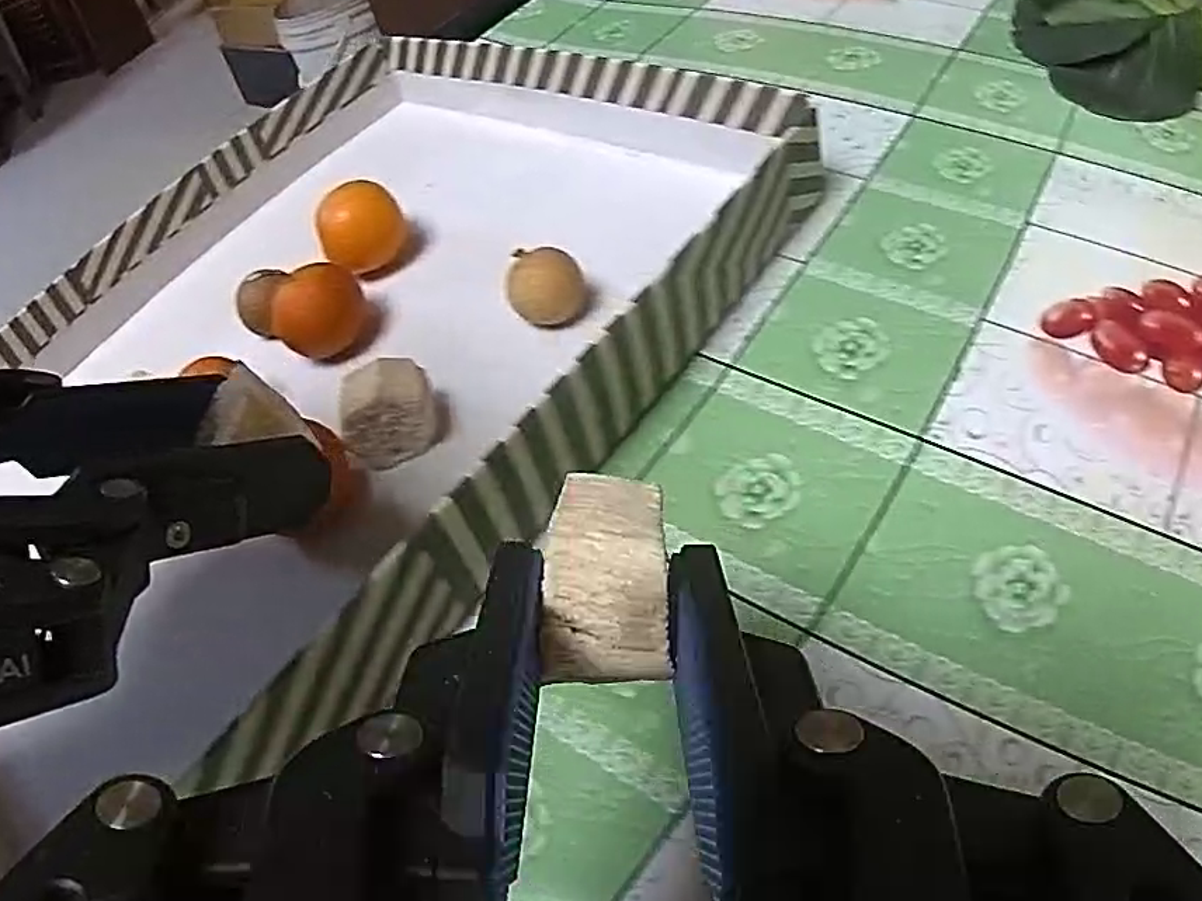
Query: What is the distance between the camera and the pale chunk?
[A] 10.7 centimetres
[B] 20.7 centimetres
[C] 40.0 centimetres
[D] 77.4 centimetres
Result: A
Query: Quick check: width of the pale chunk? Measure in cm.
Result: 1.6 centimetres.
